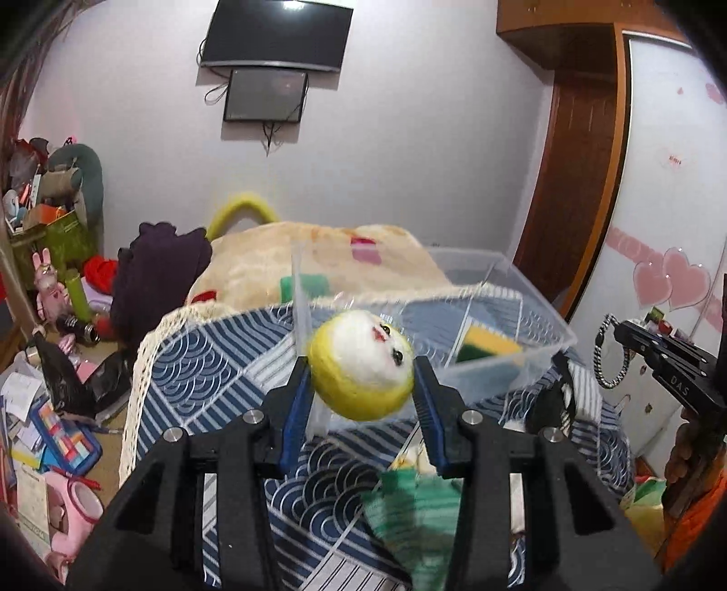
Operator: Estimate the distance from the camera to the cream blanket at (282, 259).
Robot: 0.658 m.
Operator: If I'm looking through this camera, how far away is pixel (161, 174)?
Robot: 1.098 m.
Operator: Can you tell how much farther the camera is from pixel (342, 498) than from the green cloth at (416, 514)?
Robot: 0.042 m.
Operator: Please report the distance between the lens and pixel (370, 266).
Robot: 0.294 m.
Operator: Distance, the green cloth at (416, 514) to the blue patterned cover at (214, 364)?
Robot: 0.204 m.
